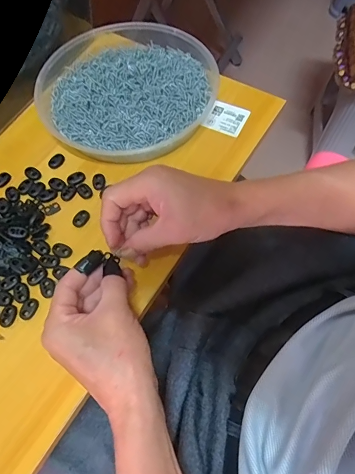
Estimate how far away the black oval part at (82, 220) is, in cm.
41.2
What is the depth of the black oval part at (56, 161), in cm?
44.9
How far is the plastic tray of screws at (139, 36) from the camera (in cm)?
47.0
